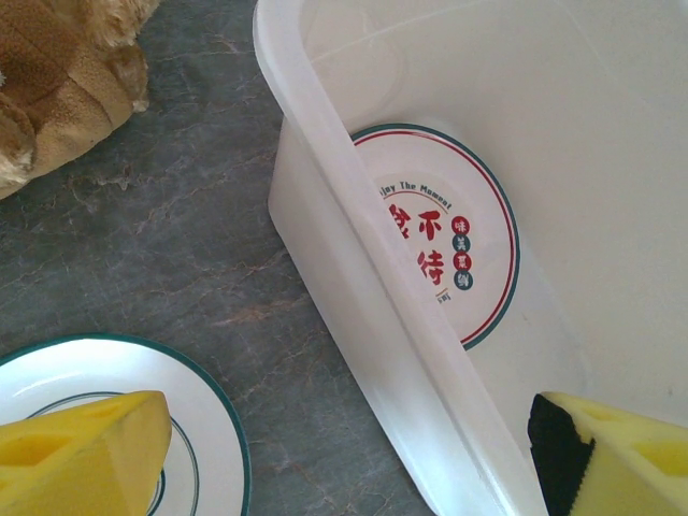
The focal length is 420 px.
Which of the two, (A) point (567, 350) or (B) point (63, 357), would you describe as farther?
(A) point (567, 350)

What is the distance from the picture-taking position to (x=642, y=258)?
30.6cm

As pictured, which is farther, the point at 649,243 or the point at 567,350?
the point at 567,350

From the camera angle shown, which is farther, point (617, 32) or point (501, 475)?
point (617, 32)

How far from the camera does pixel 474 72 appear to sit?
1.007 feet

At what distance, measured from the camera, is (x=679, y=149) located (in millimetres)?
252

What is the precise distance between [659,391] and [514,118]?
0.237 metres

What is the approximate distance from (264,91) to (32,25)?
160 millimetres

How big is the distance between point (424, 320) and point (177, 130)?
249 millimetres

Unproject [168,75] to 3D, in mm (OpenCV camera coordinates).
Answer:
(-126, -135, 309)

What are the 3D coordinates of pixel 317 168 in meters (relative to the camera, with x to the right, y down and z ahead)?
(-0.007, -0.030, 0.138)

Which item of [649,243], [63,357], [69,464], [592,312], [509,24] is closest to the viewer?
[69,464]

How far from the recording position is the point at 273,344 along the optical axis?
0.292 m

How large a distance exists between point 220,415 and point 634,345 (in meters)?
0.321

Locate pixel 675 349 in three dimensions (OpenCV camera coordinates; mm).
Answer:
(250, 67, 310)

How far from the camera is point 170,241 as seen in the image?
0.286m

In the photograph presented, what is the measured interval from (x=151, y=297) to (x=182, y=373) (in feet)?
0.183

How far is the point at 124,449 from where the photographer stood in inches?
3.12

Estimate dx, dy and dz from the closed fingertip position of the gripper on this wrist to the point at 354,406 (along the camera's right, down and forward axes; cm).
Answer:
(1.0, 7.0, 20.6)

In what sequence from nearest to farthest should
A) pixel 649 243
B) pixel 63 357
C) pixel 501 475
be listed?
pixel 501 475, pixel 63 357, pixel 649 243

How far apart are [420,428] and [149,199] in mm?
226

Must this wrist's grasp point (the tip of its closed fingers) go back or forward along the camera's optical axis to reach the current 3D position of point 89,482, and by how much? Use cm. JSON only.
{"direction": "back", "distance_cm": 2.4}

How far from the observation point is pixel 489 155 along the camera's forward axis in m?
0.353

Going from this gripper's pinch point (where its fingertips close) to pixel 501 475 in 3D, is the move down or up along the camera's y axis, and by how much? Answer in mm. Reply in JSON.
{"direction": "down", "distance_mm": 32}

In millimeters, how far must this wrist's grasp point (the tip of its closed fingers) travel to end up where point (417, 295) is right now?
51

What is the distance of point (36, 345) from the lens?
0.776 feet

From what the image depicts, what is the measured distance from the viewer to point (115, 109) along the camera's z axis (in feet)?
0.798
